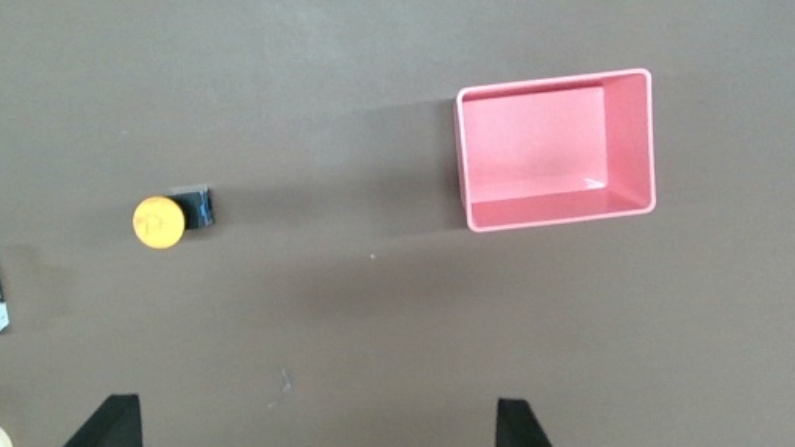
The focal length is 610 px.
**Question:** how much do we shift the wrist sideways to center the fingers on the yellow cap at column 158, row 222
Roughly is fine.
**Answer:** left by 14cm

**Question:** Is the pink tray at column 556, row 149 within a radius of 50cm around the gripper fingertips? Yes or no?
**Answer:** yes

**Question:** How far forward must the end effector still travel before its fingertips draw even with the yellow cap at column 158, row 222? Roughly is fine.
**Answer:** 29cm

